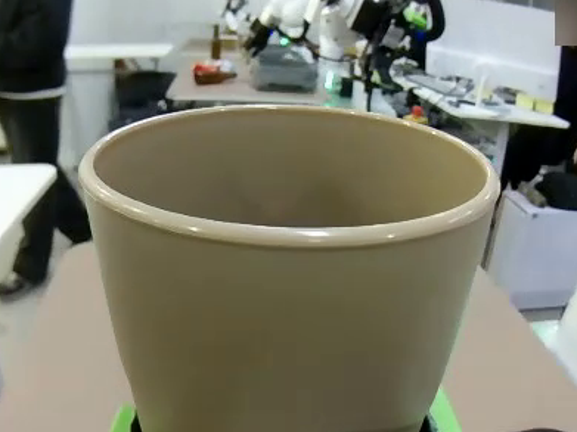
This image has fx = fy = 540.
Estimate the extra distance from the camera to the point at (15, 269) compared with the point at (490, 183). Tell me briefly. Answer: 2.01 meters, approximately.
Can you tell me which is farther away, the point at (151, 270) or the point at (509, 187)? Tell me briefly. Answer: The point at (509, 187), it's more distant.
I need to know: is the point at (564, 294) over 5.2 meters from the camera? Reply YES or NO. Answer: NO
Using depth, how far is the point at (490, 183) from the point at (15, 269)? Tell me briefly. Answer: Around 2.36 meters, point to point.
